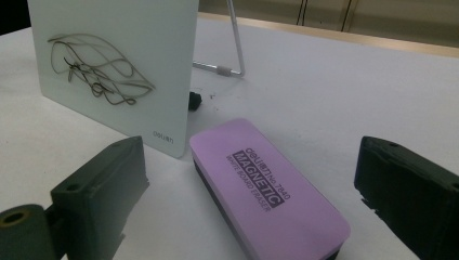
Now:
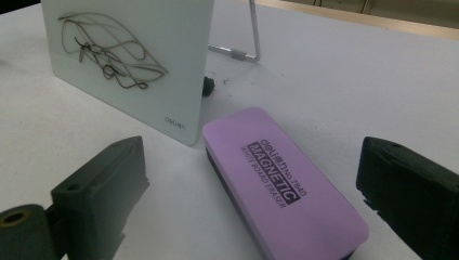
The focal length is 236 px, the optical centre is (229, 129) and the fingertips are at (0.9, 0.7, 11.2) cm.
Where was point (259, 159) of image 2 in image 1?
[245, 166]
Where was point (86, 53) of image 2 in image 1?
[75, 72]
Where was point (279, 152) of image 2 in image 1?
[264, 159]
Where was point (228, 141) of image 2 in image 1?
[214, 150]
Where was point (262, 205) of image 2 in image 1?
[248, 209]
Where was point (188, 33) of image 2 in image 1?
[173, 49]
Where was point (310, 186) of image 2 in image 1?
[293, 190]
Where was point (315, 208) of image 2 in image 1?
[299, 211]
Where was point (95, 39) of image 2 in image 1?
[85, 59]
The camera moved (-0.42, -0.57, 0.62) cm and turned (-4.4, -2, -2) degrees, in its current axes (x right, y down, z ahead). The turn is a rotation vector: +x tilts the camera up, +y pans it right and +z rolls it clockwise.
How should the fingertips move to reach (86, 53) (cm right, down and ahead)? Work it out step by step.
Match in image 1: (75, 72)
Lens distortion: small
Corrected for the turn = (75, 72) rotated by (4.4, 2, 2) degrees = (86, 49)
Parallax in y = 49 - 53 = -4 px, too small to triangulate
Depth by eye ≈ 22.5 cm
Right of the camera ≈ -13.8 cm
Down from the camera ≈ -7.3 cm
From the fingertips = (right, down, depth) - fingertips = (-13.8, -7.3, 22.5) - (0.9, 0.7, 11.2) = (-14.7, -8.0, 11.3) cm
Would closing now pinch that exact spot? no
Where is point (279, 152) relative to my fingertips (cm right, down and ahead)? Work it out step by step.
Match in image 1: (264, 159)
Lens distortion: small
Corrected for the turn = (264, 159) rotated by (4.4, 2, 2) degrees = (271, 142)
Parallax in y = 142 - 152 = -10 px
Pixels from centre = 142 - 129 = 13 px
Depth = (focal length × move down - pixels from centre × move ahead) / parallax = (236 × (-0.57) - 13 × 0.62) / (-10) = (-134.52 - 8.06) / (-10) = -142.58 / (-10) = 14.3 cm
Right of the camera = (x - centre x) × depth / focal length = (279 - 229) × 14.3 / 236 = 3.0 cm
Down from the camera = (y - centre y) × depth / focal length = (152 - 129) × 14.3 / 236 = 1.4 cm
From the fingertips = (right, down, depth) - fingertips = (3.0, 1.4, 14.3) - (0.9, 0.7, 11.2) = (2.1, 0.7, 3.1) cm
Would closing now pinch that exact spot? no
